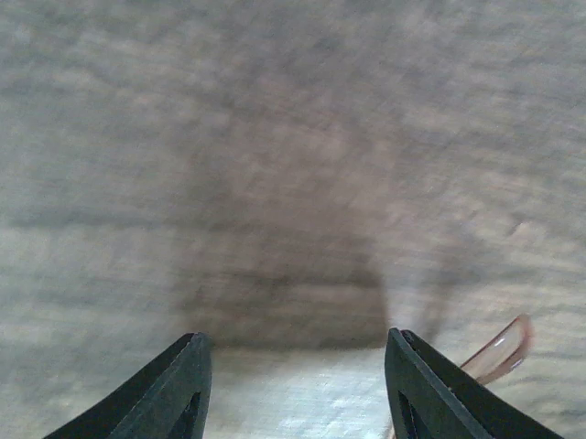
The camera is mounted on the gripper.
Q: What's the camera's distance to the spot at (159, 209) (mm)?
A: about 92 millimetres
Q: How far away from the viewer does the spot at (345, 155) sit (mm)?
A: about 94 millimetres
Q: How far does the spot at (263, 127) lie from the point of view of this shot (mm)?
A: about 91 millimetres
